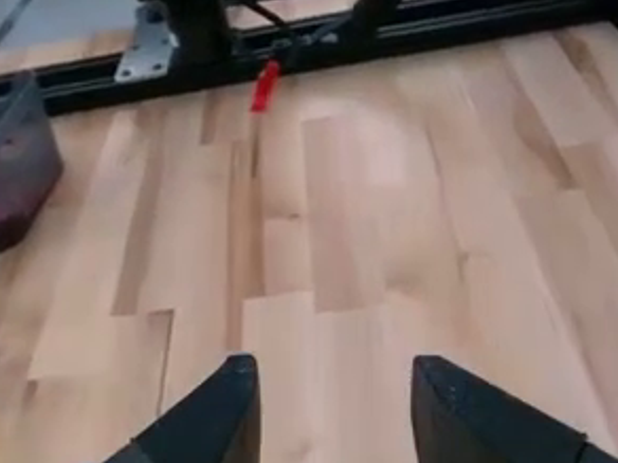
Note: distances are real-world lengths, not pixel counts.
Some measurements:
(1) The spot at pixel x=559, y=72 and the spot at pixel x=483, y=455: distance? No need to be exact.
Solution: About 21 inches.
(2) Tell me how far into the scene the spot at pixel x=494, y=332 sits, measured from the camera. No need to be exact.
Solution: About 15 inches.
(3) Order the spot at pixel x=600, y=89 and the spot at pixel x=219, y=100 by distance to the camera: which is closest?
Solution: The spot at pixel x=600, y=89.
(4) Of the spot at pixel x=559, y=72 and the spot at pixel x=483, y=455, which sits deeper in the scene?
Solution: The spot at pixel x=559, y=72.
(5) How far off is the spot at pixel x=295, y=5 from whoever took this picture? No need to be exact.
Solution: About 28 inches.
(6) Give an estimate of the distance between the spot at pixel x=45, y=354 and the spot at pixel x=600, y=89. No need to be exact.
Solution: About 17 inches.
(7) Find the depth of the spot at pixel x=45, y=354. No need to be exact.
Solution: About 16 inches.
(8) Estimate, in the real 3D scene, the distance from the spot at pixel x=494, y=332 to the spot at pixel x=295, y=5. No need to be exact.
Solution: About 18 inches.
